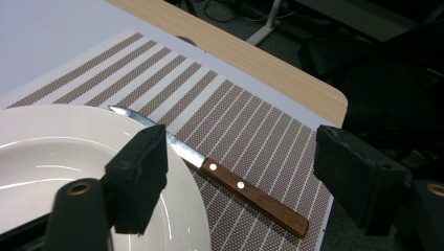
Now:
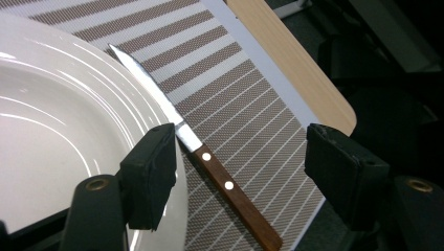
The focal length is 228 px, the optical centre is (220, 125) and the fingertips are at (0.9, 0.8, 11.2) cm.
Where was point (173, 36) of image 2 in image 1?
[158, 83]
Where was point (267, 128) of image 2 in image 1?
[260, 130]
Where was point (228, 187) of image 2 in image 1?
[241, 186]
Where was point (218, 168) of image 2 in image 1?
[226, 173]
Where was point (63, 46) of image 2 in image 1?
[73, 114]
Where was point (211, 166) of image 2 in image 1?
[219, 174]
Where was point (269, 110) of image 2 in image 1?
[258, 114]
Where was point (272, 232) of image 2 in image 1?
[296, 215]
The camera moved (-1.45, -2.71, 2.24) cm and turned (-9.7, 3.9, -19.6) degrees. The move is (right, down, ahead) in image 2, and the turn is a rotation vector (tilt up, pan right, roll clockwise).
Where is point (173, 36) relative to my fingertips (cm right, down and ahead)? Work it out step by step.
Match in image 1: (158, 83)
Lens distortion: small
Without the rotation = (158, 83) rotated by (9.7, -3.9, 19.6) degrees = (163, 18)
Shift in y = 18 - 36 = -18 px
Pixels from centre = 18 - 125 = -107 px
Depth = (focal length × move down - pixels from centre × move ahead) / shift = (228 × (-2.71) - (-107) × 2.24) / (-18) = (-617.88 - (-239.68)) / (-18) = -378.2 / (-18) = 21.0 cm
Right of the camera = (x - centre x) × depth / focal length = (173 - 220) × 21.0 / 228 = -4.3 cm
Down from the camera = (y - centre y) × depth / focal length = (36 - 125) × 21.0 / 228 = -8.2 cm
Offset = (right, down, depth) - fingertips = (-4.3, -8.2, 21.0) - (0.9, 0.8, 11.2) = (-5.2, -9.0, 9.8) cm
Between the fingers? no
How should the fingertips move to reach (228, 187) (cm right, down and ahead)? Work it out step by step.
Match in image 1: (241, 186)
Lens distortion: small
Without the rotation = (241, 186) rotated by (9.7, -3.9, 19.6) degrees = (211, 147)
Shift in y = 147 - 187 = -40 px
Pixels from centre = 147 - 125 = 22 px
Depth = (focal length × move down - pixels from centre × move ahead) / shift = (228 × (-2.71) - 22 × 2.24) / (-40) = (-617.88 - 49.28) / (-40) = -667.16 / (-40) = 16.7 cm
Right of the camera = (x - centre x) × depth / focal length = (228 - 220) × 16.7 / 228 = 0.6 cm
Down from the camera = (y - centre y) × depth / focal length = (187 - 125) × 16.7 / 228 = 4.5 cm
Offset = (right, down, depth) - fingertips = (0.6, 4.5, 16.7) - (0.9, 0.8, 11.2) = (-0.3, 3.7, 5.5) cm
Between the fingers? no
